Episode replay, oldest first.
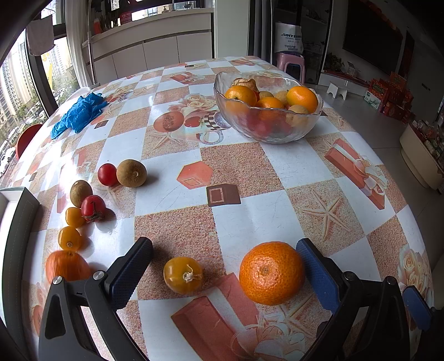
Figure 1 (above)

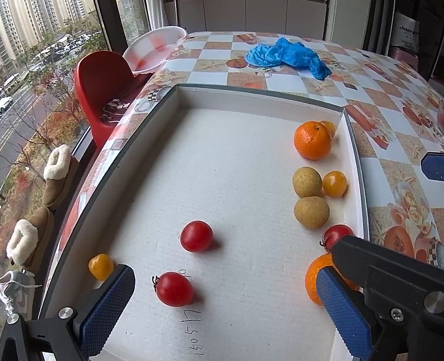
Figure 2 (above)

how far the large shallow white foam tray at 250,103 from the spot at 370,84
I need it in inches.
11.8
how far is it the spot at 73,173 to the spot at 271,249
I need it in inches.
33.3
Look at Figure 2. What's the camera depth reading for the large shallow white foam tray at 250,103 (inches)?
9.9
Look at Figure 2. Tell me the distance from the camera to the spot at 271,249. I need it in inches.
6.1
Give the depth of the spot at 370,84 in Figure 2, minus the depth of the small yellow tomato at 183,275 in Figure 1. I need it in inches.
10.1
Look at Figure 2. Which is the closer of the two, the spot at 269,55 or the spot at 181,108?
spot at 181,108
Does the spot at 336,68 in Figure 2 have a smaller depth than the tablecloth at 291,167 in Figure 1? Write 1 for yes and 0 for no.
0
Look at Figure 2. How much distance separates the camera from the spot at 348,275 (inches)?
2.5
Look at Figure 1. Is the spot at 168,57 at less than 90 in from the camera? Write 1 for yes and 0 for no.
1
